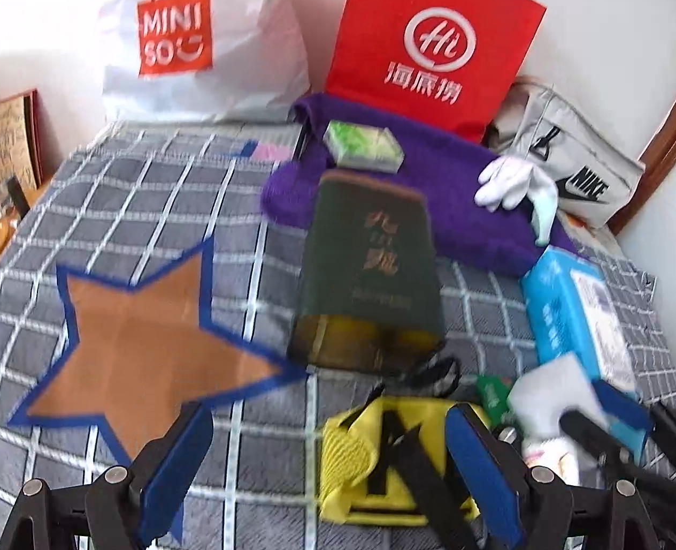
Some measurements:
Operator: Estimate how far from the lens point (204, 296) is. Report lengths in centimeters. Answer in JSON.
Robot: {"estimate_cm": 20.4}
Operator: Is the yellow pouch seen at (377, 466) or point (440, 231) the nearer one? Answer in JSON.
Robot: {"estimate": "yellow pouch seen at (377, 466)"}
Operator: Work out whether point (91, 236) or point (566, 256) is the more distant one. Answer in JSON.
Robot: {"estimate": "point (566, 256)"}
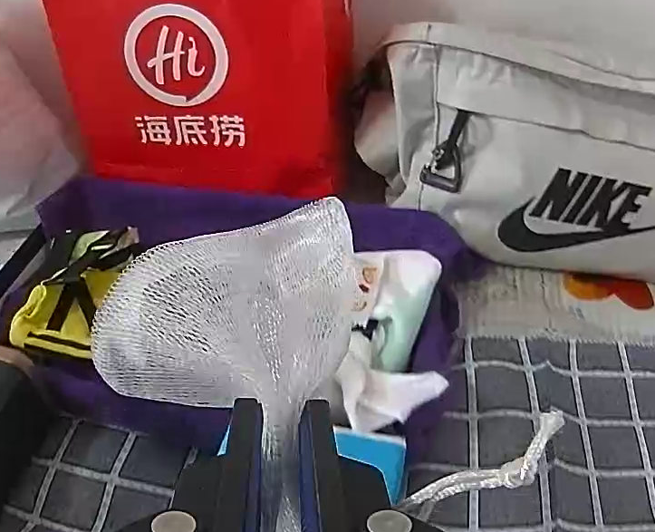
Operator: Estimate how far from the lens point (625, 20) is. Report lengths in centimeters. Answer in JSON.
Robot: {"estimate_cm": 42.5}
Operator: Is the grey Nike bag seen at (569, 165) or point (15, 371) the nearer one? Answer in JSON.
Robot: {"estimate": "point (15, 371)"}
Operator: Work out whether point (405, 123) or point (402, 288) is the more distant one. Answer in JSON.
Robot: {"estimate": "point (405, 123)"}
